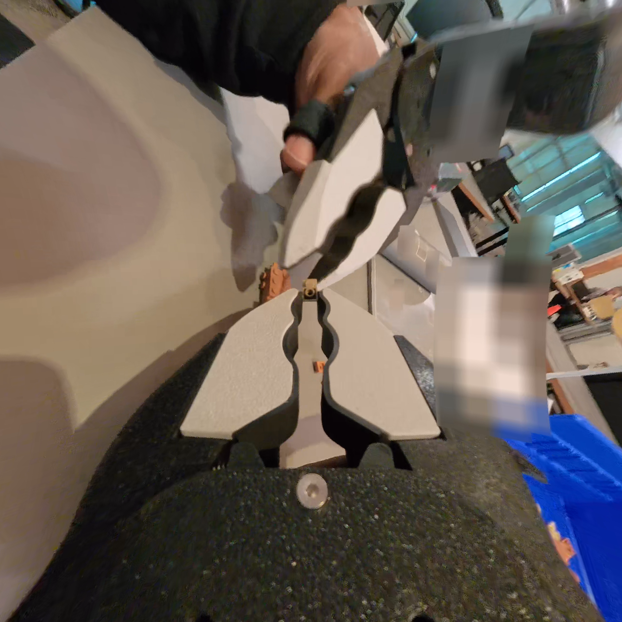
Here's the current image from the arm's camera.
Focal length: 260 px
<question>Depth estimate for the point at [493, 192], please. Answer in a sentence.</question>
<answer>From where the picture was taken, the point at [493, 192] is about 2956 mm away.</answer>
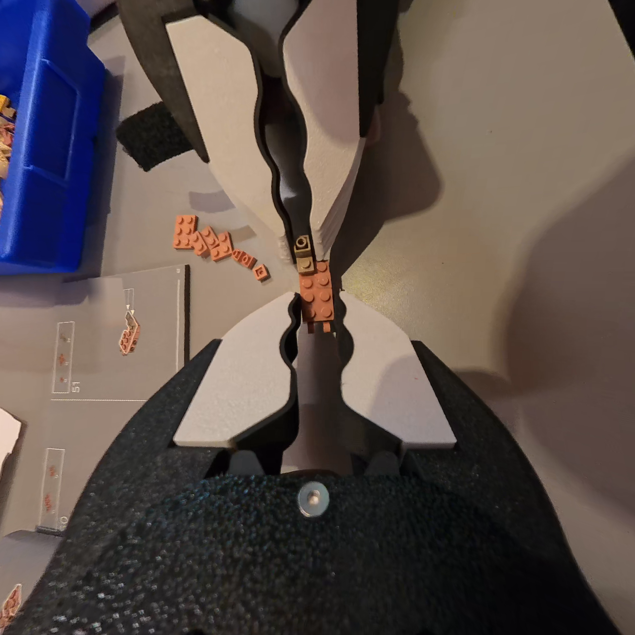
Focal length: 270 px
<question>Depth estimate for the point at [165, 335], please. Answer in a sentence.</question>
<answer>From where the picture was taken, the point at [165, 335] is about 184 mm away.</answer>
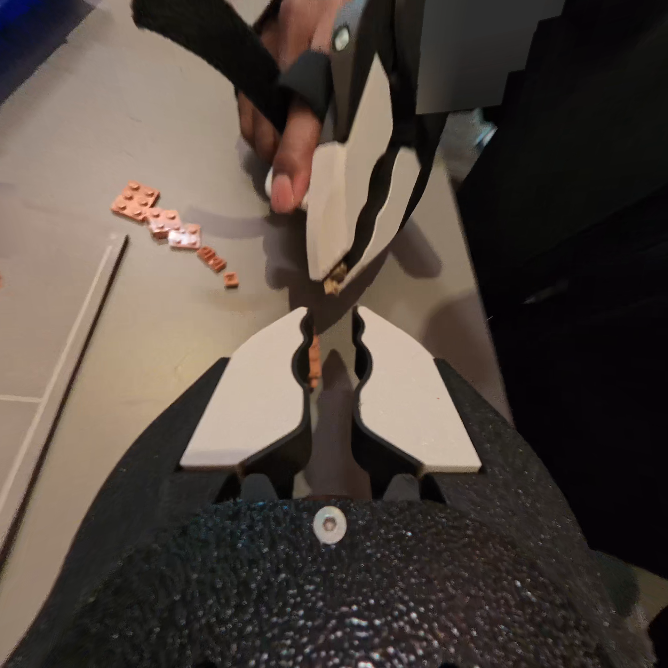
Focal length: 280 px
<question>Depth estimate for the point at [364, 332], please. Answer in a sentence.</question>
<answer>From where the picture was taken, the point at [364, 332] is about 106 mm away.</answer>
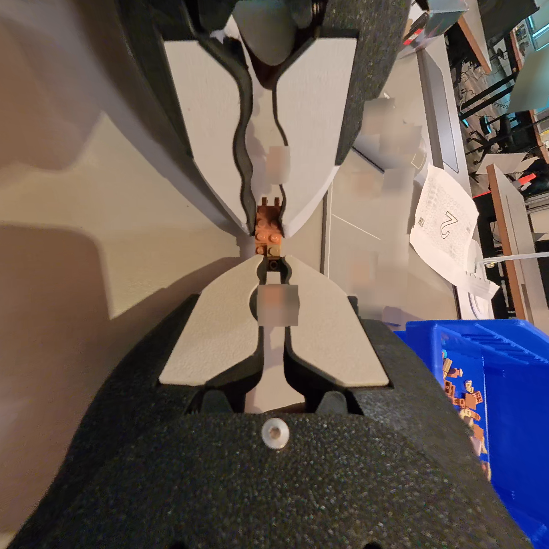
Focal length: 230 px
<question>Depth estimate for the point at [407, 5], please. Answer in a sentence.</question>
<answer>From where the picture was taken, the point at [407, 5] is about 67 mm away.</answer>
